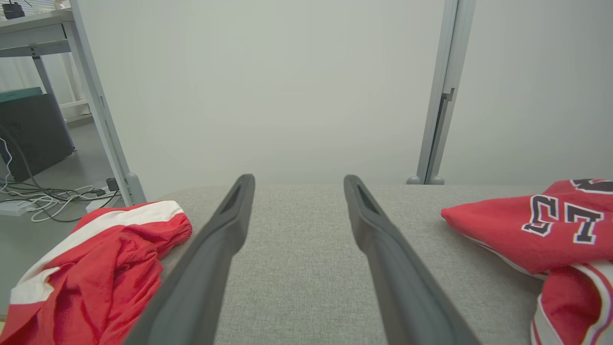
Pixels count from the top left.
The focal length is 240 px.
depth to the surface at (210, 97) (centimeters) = 68.2
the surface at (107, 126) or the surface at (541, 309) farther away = surface at (107, 126)
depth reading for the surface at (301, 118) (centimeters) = 68.2
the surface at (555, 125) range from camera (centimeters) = 62.0
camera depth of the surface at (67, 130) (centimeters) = 162.1
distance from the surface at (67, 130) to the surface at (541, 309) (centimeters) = 242.9
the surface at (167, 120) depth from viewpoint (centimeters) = 72.4
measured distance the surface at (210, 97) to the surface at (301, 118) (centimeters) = 27.3
